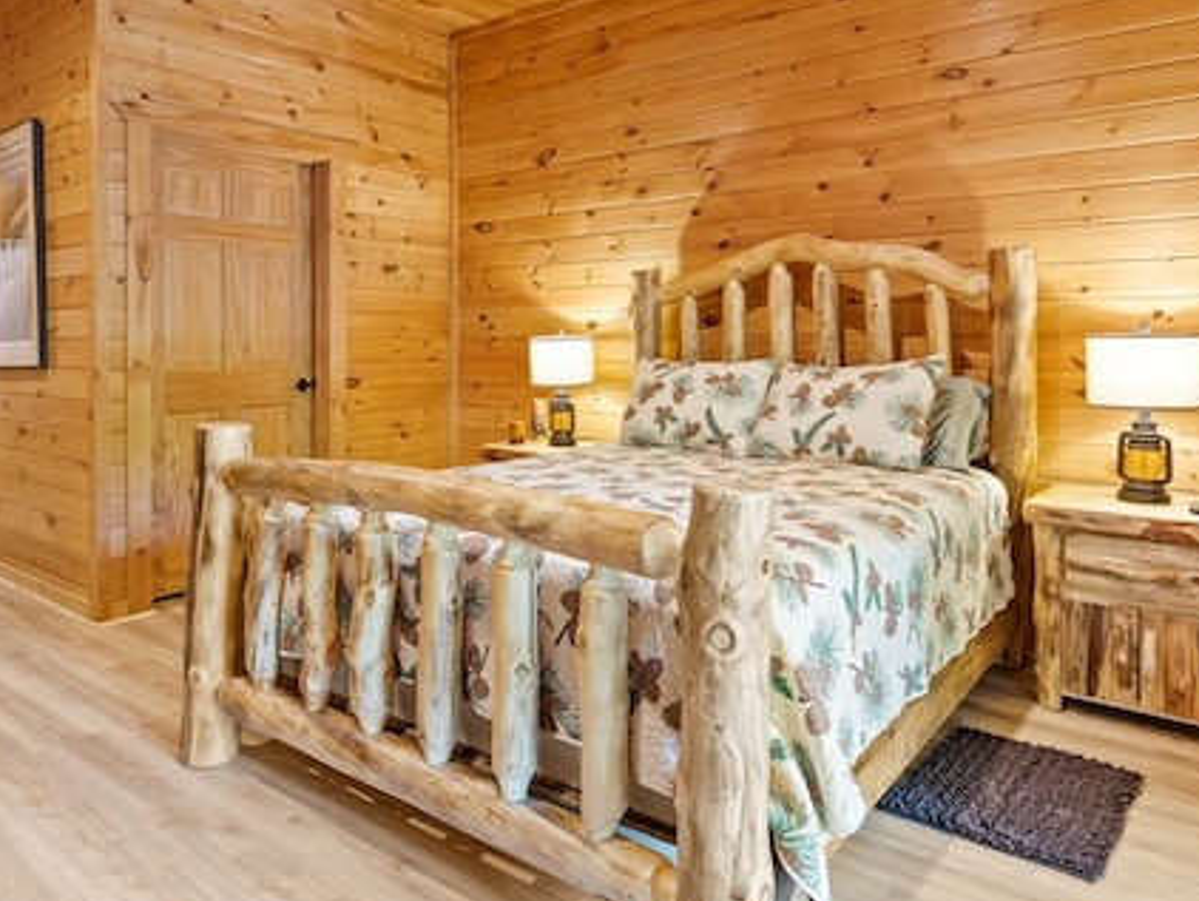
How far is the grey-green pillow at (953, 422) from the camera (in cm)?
305.9
